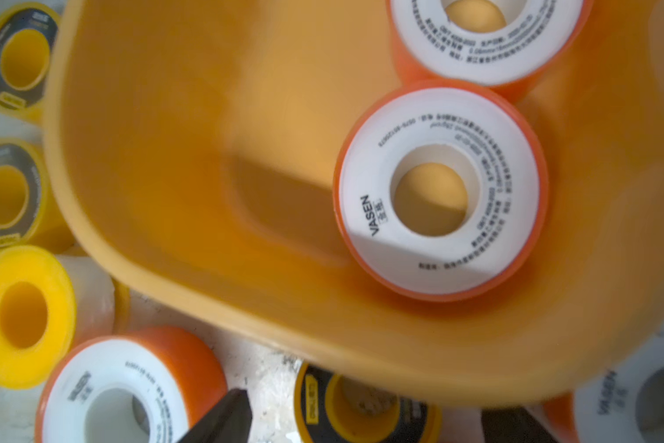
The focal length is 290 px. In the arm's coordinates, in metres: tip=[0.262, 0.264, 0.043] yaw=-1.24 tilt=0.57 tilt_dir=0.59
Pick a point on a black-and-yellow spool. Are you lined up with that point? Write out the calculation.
Black-and-yellow spool: pixel (363, 431)
Spot straight below the gripper: (357, 399)
Gap right in the image ~ -0.001 m
Gap up in the image ~ -0.019 m
Image right, in the arm's axes = (cos(yaw), sin(yaw)) = (cos(-1.24), sin(-1.24)) = (0.325, -0.946)
Image up, in the arm's axes = (-sin(yaw), cos(yaw)) = (0.946, 0.325)
Move = gap right * image right + gap up * image up = -0.001 * (0.325, -0.946) + (-0.019) * (0.946, 0.325) = (-0.018, -0.005) m
Goal = tip + move = (0.262, 0.264) + (-0.018, -0.005) = (0.244, 0.259) m
Length of the move = sqrt((-0.018)**2 + (-0.005)**2) = 0.019 m
Lined up (within 0.02 m)? 0.019 < 0.02, so yes
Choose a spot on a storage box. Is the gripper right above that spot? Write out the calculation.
Storage box: pixel (177, 130)
Spot straight below the gripper: (357, 399)
Gap right in the image ~ -0.071 m
Gap up in the image ~ 0.090 m
Image right, in the arm's axes = (cos(yaw), sin(yaw)) = (cos(-1.24), sin(-1.24)) = (0.325, -0.946)
Image up, in the arm's axes = (-sin(yaw), cos(yaw)) = (0.946, 0.325)
Move = gap right * image right + gap up * image up = -0.071 * (0.325, -0.946) + 0.090 * (0.946, 0.325) = (0.062, 0.096) m
Goal = tip + move = (0.262, 0.264) + (0.062, 0.096) = (0.324, 0.360) m
Length of the move = sqrt(0.062**2 + 0.096**2) = 0.114 m
Lined up (within 0.02 m)? 0.114 >= 0.02, so no
